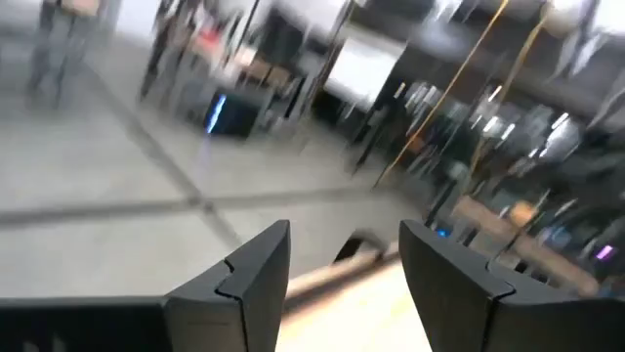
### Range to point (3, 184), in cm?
The depth is 149.1 centimeters.

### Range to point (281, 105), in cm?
The depth is 448.6 centimeters.

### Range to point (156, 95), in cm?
The depth is 342.8 centimeters.

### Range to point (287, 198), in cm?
The depth is 283.6 centimeters.

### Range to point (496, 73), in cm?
The depth is 408.1 centimeters.

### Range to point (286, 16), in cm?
The depth is 391.0 centimeters.

